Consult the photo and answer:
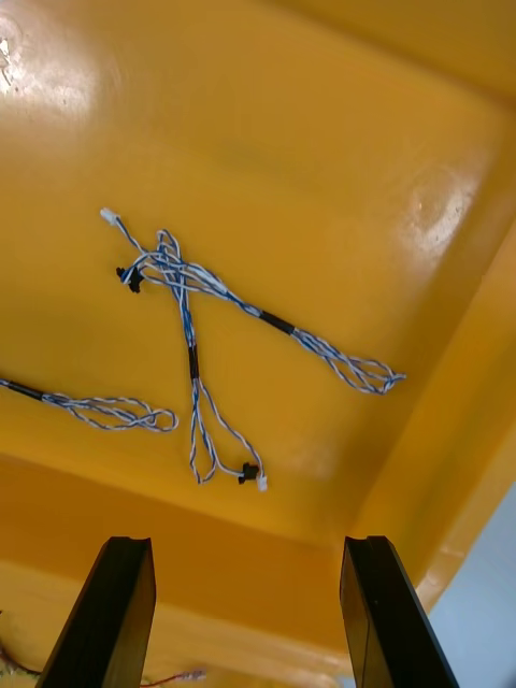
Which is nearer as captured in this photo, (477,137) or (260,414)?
(477,137)

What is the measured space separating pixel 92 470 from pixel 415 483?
18.5 centimetres

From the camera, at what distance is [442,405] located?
0.220 metres

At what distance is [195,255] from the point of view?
0.214m

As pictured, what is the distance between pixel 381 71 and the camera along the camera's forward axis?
0.619ft

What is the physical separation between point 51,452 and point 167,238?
14.5 centimetres

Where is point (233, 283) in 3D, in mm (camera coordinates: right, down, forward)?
(-8, -31, 218)

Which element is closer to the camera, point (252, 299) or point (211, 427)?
point (252, 299)

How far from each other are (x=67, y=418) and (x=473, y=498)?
21.2 centimetres

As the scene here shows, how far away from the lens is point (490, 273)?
0.215 m

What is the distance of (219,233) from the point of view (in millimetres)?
211

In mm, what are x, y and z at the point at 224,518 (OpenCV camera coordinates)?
(-15, 110, 265)

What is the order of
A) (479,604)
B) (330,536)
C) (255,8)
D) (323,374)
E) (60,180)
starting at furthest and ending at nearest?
(479,604)
(330,536)
(323,374)
(60,180)
(255,8)

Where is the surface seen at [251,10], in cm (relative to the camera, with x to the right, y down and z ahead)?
(0.1, -14.4, 18.1)

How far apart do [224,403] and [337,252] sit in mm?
102

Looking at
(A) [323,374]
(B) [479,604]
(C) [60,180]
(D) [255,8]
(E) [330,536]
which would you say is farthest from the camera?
(B) [479,604]

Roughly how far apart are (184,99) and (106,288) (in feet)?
0.321

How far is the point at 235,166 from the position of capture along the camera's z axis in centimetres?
20.1

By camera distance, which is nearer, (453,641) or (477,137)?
(477,137)

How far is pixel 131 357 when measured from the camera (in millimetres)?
231

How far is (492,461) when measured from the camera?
0.581ft

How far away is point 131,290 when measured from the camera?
21.9 centimetres

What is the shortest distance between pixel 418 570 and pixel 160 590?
126 millimetres
